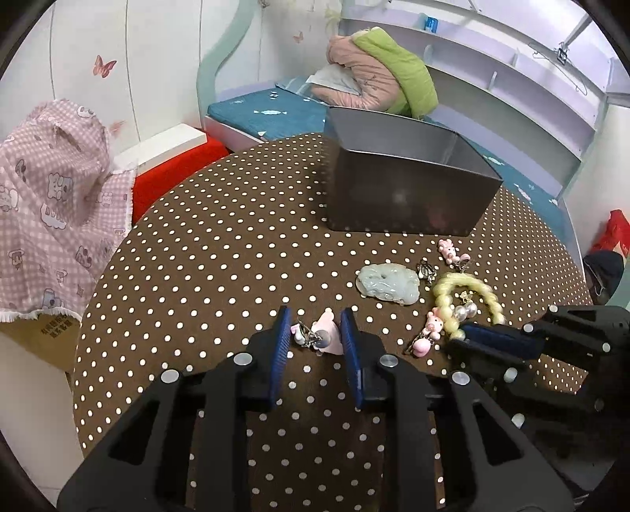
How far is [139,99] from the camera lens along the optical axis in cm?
76.5

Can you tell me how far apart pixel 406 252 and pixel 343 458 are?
0.149 metres

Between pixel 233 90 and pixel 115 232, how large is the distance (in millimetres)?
1045

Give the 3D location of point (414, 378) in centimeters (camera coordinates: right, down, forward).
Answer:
(3.2, 4.0, 6.5)

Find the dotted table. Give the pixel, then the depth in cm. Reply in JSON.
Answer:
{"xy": [221, 244], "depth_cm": 16.6}

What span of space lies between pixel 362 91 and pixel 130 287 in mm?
1322

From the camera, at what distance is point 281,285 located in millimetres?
150

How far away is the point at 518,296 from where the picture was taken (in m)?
0.160

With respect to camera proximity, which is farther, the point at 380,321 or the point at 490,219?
the point at 490,219

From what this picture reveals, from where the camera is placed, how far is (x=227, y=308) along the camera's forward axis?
13.6 cm

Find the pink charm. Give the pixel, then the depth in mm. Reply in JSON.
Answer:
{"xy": [326, 330], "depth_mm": 124}

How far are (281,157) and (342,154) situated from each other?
0.428ft

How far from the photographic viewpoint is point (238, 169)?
0.227 m

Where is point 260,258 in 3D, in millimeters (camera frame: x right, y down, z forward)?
(-37, 3, 162)

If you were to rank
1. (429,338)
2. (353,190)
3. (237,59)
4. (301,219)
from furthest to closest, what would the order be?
(237,59), (301,219), (353,190), (429,338)

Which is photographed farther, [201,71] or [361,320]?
[201,71]

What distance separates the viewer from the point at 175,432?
4.4 centimetres

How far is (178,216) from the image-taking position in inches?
7.11

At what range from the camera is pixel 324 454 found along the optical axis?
89 mm
